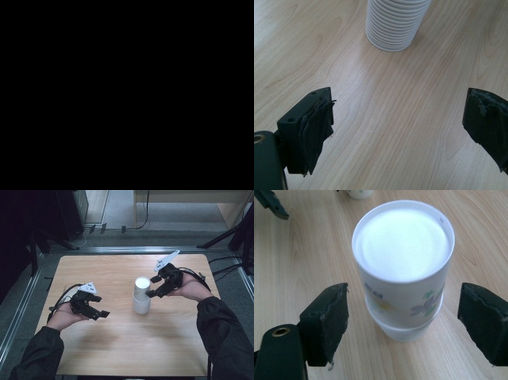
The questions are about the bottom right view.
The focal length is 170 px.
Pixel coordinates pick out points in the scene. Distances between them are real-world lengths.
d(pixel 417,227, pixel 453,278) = 18 centimeters
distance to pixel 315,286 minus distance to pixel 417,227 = 18 centimeters
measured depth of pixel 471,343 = 23 centimeters
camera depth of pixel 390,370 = 23 centimeters
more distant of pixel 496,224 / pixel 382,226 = Pixel 496,224
